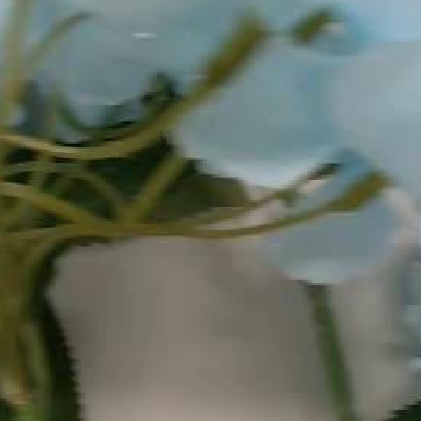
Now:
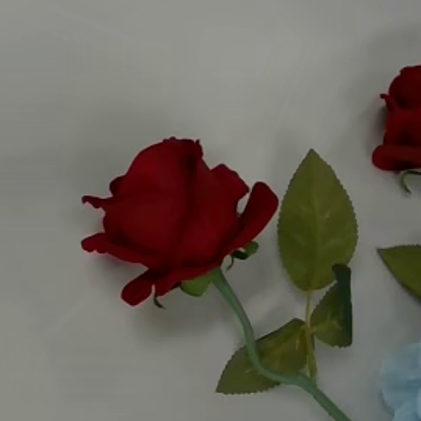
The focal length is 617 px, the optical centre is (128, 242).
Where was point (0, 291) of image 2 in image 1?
out of view
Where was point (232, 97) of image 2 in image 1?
out of view
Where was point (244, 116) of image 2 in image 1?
out of view
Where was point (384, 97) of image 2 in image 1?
out of view
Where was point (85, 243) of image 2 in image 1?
out of view
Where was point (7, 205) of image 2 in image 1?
out of view
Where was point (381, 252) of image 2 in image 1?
out of view
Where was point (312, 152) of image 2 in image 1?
out of view
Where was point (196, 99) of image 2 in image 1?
out of view
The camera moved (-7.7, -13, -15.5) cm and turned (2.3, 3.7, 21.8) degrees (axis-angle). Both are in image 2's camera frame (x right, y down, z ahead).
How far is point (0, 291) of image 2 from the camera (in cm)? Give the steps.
Match in image 1: out of view, so can't triangulate
Depth by eye ≈ 32.8 cm
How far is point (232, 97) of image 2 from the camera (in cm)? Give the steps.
Match in image 1: out of view, so can't triangulate
Depth by eye ≈ 37.1 cm
